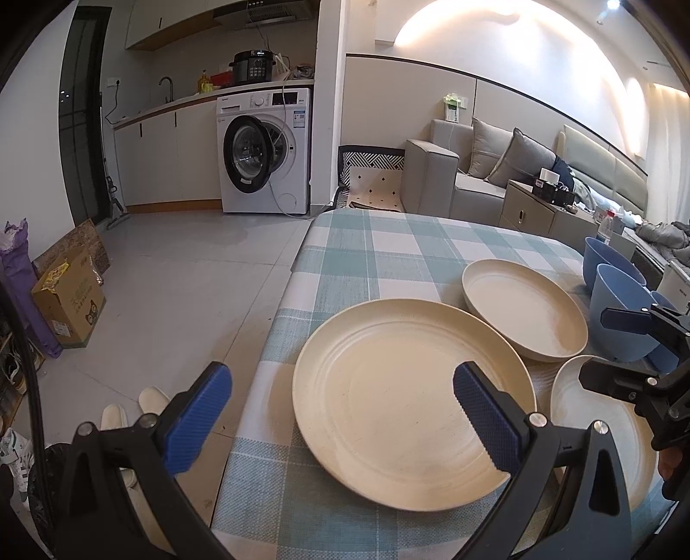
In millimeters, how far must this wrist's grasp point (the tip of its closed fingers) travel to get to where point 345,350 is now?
101

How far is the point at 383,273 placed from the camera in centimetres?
34.7

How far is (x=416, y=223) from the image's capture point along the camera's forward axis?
1.665 feet

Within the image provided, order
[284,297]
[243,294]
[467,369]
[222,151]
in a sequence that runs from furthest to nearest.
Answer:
1. [222,151]
2. [243,294]
3. [284,297]
4. [467,369]

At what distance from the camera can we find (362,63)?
5.652 ft

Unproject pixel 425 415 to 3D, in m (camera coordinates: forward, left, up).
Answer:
(0.181, -0.065, -0.101)

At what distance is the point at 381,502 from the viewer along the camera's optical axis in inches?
4.36

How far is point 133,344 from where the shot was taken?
791 mm

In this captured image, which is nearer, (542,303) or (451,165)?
(542,303)

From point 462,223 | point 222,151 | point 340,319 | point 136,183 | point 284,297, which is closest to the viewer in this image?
point 340,319

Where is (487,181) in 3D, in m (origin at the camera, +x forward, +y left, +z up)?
(1.587, -1.044, 0.752)

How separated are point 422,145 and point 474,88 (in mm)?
1111

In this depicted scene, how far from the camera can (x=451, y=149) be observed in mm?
1916

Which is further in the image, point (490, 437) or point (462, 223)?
point (462, 223)

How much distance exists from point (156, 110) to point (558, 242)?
287.7 cm

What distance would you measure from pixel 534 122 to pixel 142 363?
10.931ft

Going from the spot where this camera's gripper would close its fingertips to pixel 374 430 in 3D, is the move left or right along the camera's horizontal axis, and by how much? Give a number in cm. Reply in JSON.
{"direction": "right", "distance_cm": 2.4}

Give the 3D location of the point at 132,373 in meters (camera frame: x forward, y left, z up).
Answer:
(0.675, 0.735, -0.308)

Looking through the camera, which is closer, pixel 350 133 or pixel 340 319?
pixel 340 319

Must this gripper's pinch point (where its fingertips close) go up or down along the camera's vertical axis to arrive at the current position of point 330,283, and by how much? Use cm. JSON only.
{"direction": "up", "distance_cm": 3.8}

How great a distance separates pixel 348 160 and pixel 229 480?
7.937ft

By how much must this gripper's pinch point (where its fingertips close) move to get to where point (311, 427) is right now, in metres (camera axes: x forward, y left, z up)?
(0.030, 0.020, -0.061)

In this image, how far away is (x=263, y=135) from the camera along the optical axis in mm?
1285

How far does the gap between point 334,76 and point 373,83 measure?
0.756 meters

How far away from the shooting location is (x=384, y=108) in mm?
1949

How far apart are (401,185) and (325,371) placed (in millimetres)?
2183

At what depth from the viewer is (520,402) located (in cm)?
16.8
